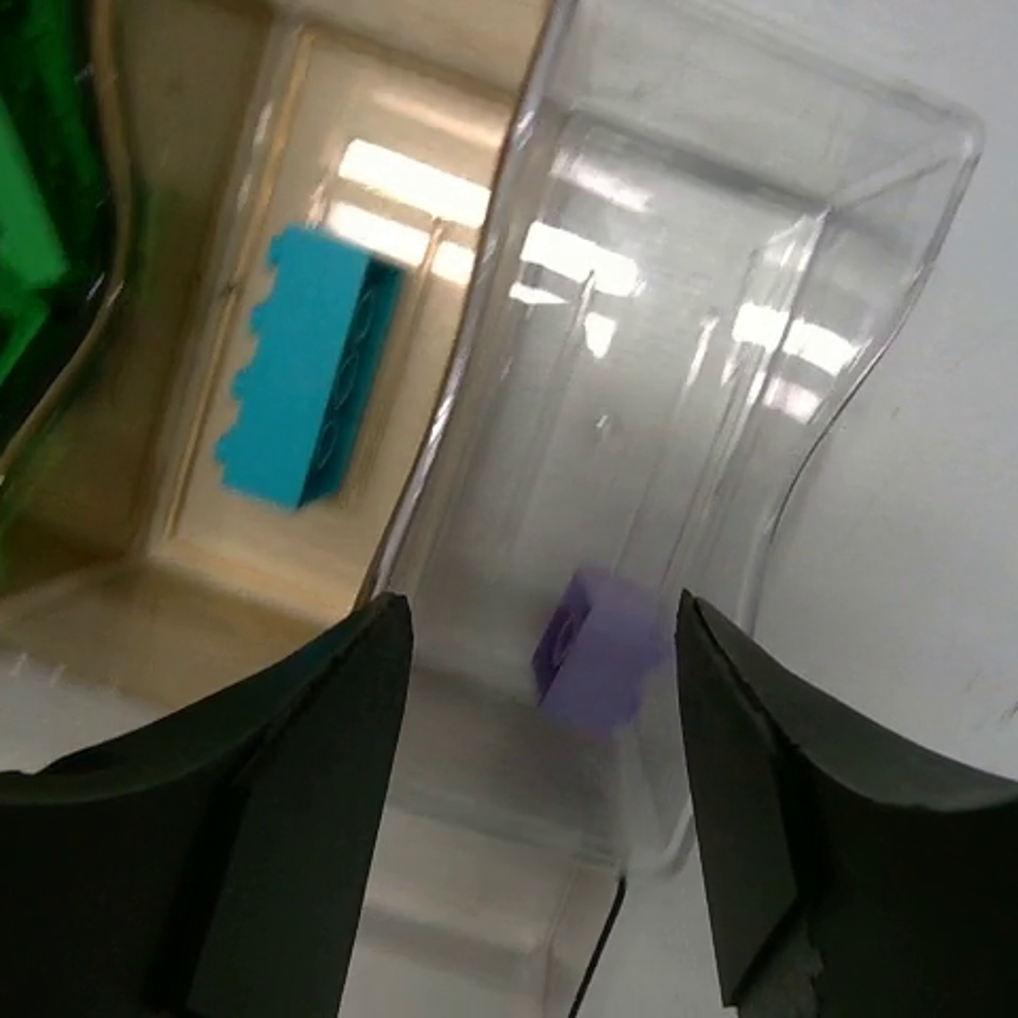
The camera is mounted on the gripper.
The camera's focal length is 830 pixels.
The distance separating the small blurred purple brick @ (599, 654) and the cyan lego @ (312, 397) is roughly 8.8 cm.
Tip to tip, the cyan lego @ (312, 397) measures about 6.1 cm.
